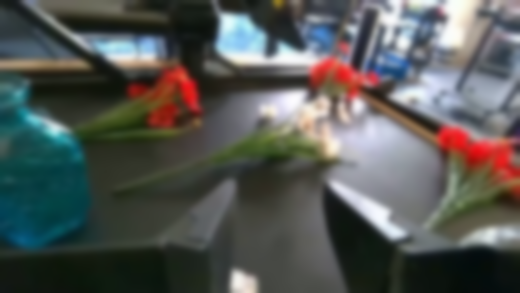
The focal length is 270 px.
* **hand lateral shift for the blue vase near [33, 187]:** Left: 16.7 cm
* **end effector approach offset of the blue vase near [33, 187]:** 5.9 cm
